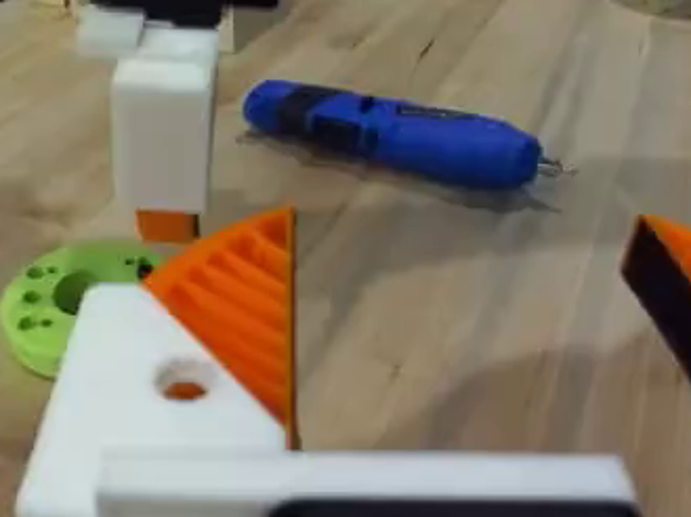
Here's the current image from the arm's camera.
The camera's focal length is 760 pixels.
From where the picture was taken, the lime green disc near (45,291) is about 0.390 metres away.
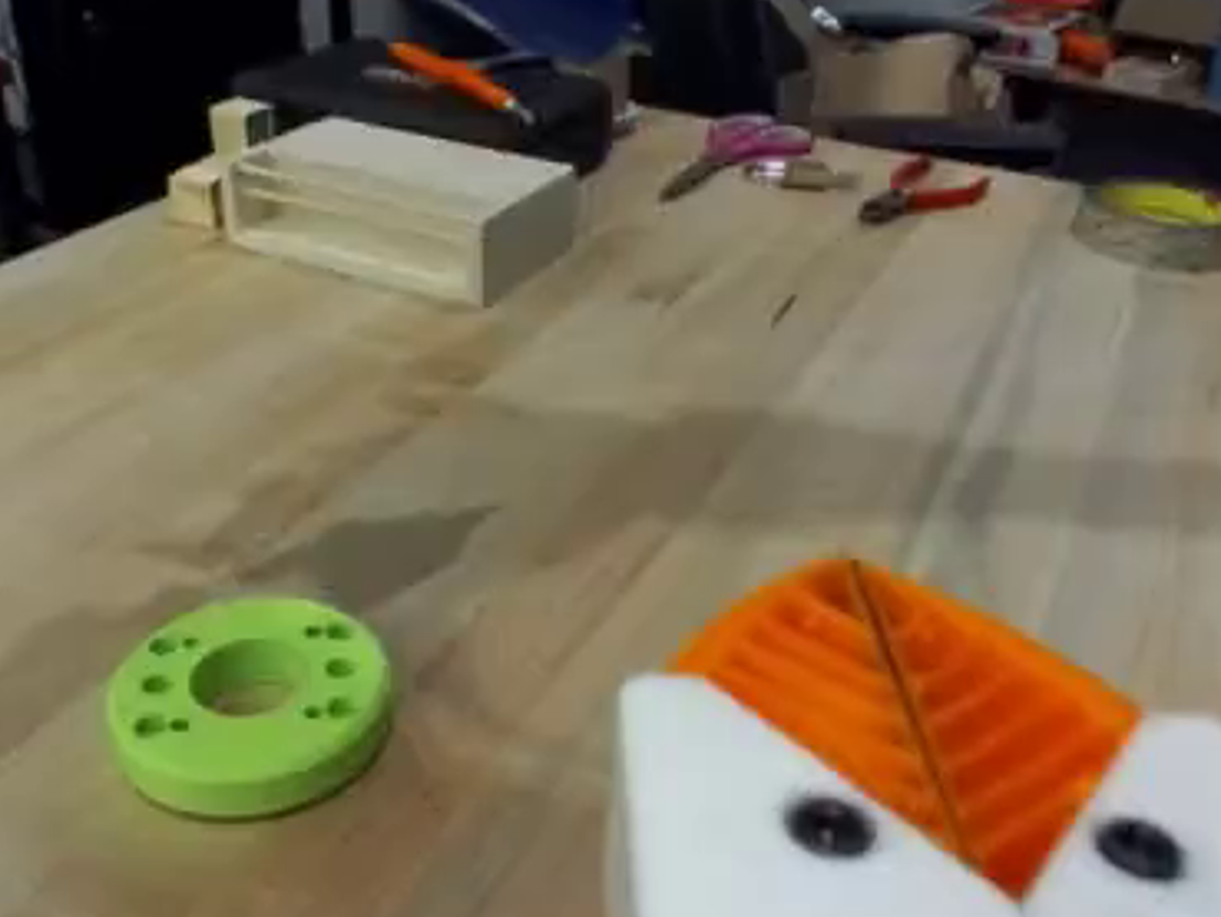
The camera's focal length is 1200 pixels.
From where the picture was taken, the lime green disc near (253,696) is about 0.404 metres away.
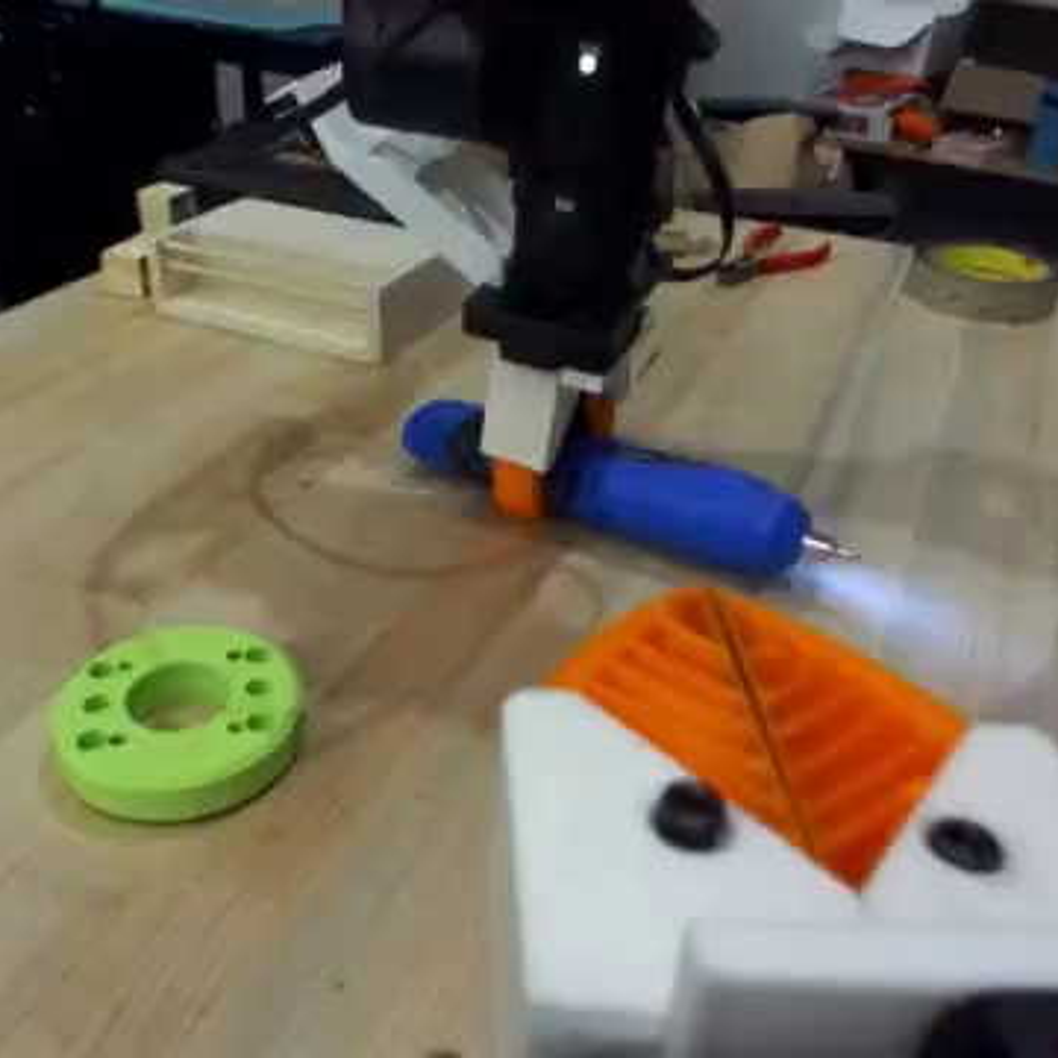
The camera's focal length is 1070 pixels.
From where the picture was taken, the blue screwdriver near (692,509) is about 0.486 metres away.
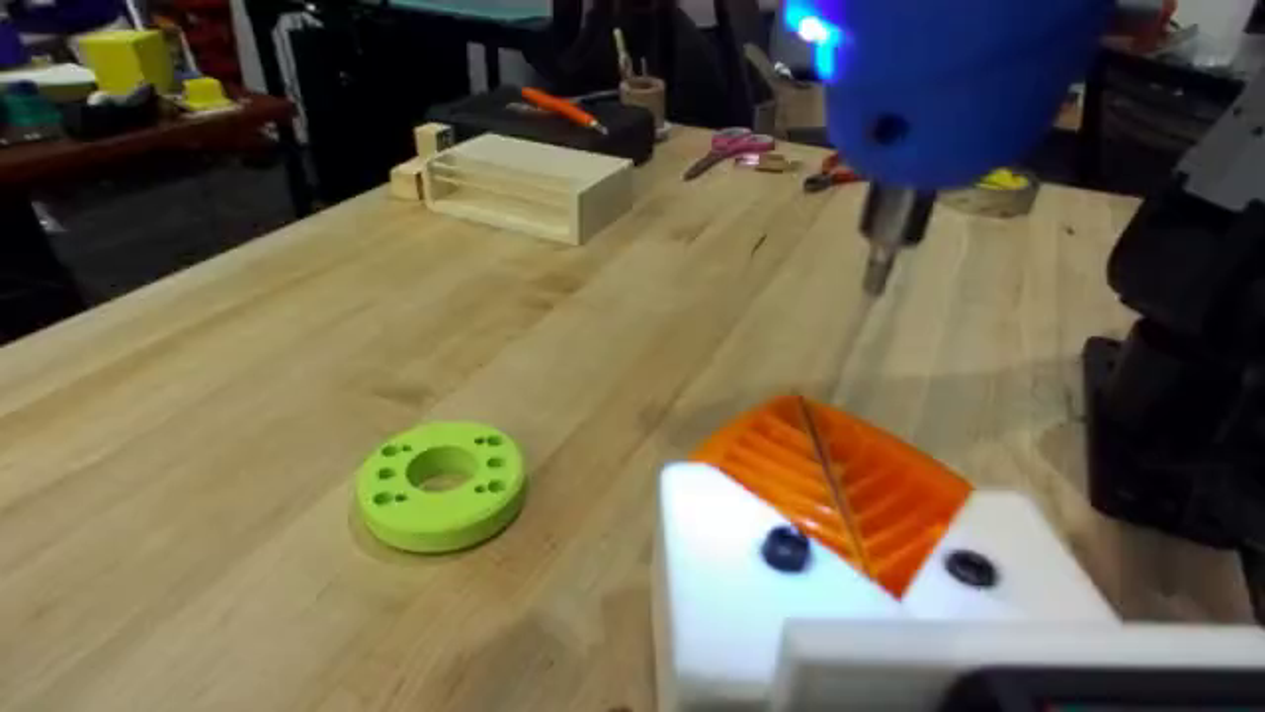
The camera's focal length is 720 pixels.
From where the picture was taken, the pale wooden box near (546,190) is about 0.683 metres away.
